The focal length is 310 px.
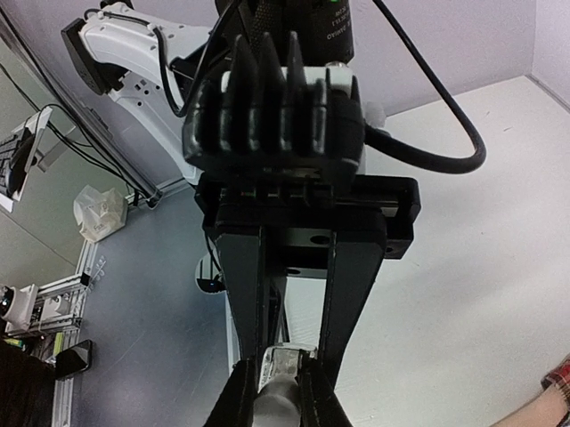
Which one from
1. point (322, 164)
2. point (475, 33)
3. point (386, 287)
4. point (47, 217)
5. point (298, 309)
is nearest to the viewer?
point (322, 164)

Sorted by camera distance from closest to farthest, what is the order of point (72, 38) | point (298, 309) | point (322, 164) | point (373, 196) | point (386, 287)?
point (322, 164), point (373, 196), point (72, 38), point (386, 287), point (298, 309)

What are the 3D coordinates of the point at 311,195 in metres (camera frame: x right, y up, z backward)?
(0.013, 0.008, -0.123)

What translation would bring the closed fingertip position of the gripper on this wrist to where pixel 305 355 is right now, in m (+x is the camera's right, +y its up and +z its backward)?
(0.008, -0.003, -0.015)

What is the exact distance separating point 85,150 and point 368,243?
0.703 m

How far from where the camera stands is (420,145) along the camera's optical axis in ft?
1.783

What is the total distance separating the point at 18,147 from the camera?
0.392 metres

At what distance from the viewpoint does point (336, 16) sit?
0.118 meters

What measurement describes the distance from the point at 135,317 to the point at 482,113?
0.837 metres

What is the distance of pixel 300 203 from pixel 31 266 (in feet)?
7.053

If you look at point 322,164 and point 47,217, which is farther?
point 47,217

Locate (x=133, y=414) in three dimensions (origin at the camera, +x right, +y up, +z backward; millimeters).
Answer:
(-260, -358, -426)

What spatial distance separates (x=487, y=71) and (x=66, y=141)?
39.35 inches

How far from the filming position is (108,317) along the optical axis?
0.580 m

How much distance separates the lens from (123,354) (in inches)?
20.07

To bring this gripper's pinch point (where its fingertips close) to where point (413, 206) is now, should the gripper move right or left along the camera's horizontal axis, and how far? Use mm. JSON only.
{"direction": "right", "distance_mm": 57}

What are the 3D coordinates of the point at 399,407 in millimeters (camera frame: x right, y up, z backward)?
(152, -243, -312)

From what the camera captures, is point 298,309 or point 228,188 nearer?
point 228,188

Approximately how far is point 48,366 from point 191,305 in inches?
22.58

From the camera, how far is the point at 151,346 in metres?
0.499

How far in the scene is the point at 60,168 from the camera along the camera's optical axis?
1138 millimetres

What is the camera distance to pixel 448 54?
0.533 m

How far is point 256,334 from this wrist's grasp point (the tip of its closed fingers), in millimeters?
24

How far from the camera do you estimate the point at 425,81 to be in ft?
1.897

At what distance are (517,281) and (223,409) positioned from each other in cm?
44.6

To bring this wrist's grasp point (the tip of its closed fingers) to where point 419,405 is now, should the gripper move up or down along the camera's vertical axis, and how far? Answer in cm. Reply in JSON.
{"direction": "down", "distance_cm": 18.7}

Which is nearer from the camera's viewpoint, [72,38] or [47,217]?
[72,38]
